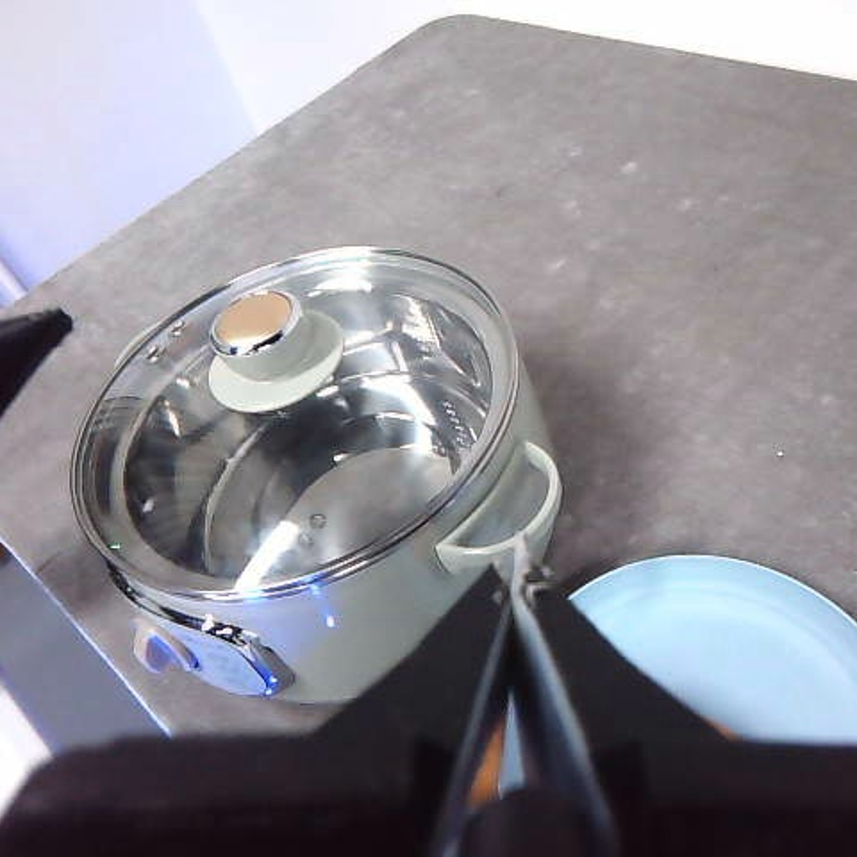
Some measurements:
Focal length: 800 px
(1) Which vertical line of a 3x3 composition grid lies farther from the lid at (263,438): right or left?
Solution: Right
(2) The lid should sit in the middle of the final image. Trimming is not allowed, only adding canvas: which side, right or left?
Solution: Left
